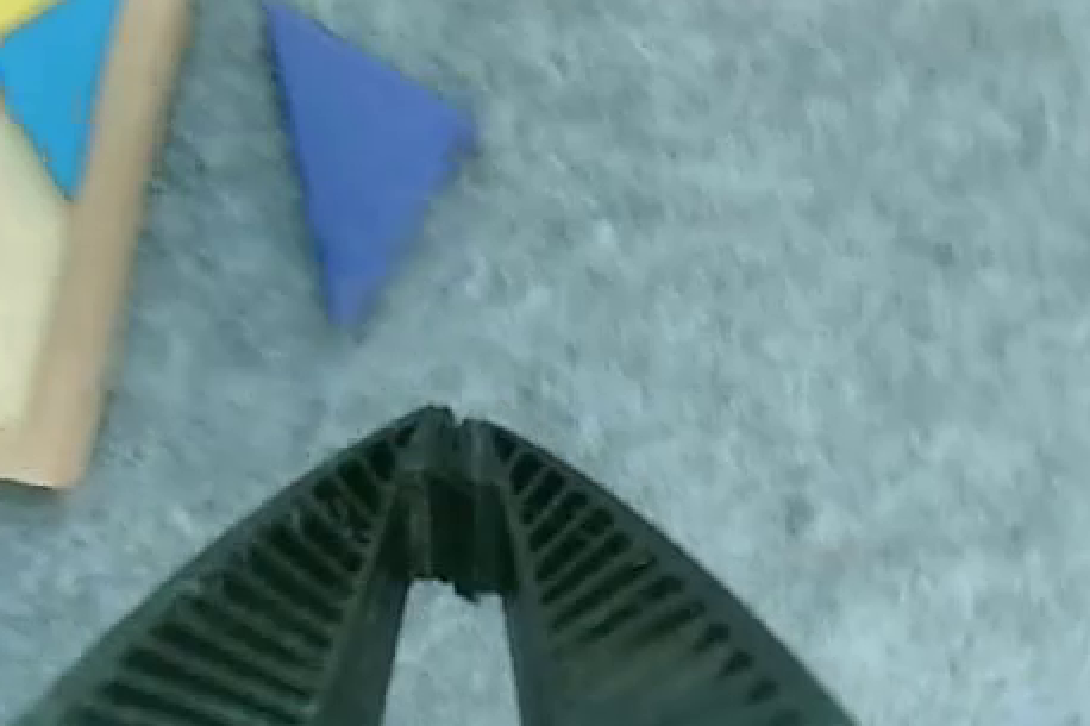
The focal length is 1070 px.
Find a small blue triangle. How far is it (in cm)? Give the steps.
Pixel: (381, 141)
Endpoints: (299, 167), (474, 131)
Apparent span = sqrt((474 - 299)^2 + (167 - 131)^2) = 179 px
True span: about 3.4 cm
Distance from the camera = focal length * true span / apparent span = 1070 * 3.4 / 179 = 20.3 cm
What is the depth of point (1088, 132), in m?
0.207
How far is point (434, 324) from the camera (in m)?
0.207
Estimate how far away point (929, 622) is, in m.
0.199
